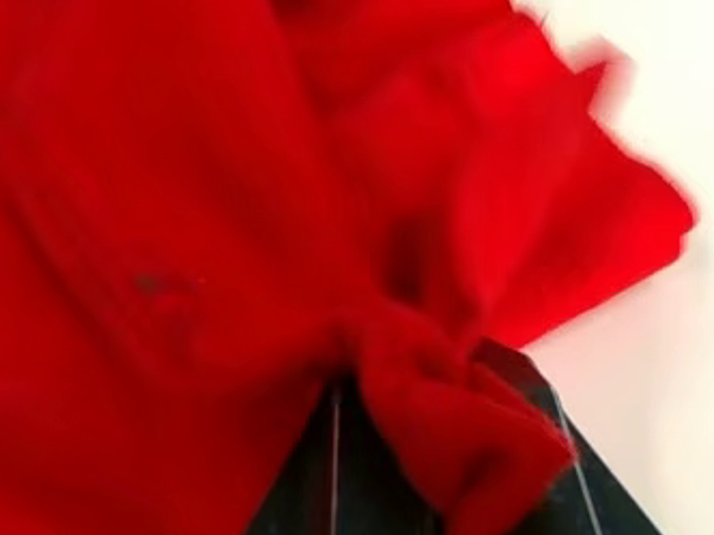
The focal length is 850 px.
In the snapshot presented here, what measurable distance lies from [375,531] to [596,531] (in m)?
0.016

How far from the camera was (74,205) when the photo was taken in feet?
0.411

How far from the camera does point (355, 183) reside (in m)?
0.122

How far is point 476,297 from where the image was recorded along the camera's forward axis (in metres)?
0.095

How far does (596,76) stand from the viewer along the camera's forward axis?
0.499ft

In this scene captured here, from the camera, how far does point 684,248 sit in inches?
5.35

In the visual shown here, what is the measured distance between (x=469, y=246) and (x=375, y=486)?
1.79 inches

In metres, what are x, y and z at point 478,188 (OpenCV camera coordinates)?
(0.017, -0.011, 0.115)

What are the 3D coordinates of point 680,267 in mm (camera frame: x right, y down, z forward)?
(52, 0, 135)

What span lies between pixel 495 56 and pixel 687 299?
0.175 ft

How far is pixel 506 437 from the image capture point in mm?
65

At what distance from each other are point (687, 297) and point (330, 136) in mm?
62

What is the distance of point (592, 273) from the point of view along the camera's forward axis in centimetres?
12.5

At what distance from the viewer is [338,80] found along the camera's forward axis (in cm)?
14.3

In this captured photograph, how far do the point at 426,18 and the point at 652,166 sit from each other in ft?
0.165

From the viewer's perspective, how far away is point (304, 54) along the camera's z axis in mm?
147

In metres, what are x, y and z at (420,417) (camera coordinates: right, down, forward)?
(0.005, 0.012, 0.066)
